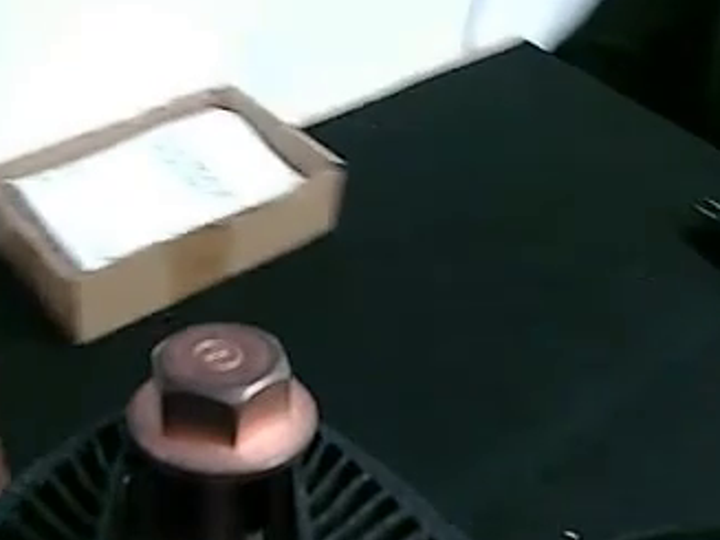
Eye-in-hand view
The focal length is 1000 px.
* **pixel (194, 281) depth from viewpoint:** 566 mm
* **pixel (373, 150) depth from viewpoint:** 676 mm
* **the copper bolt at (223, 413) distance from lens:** 110 mm
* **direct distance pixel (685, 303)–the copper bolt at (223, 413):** 554 mm
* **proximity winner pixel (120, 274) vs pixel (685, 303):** pixel (120, 274)
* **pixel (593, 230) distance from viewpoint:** 655 mm
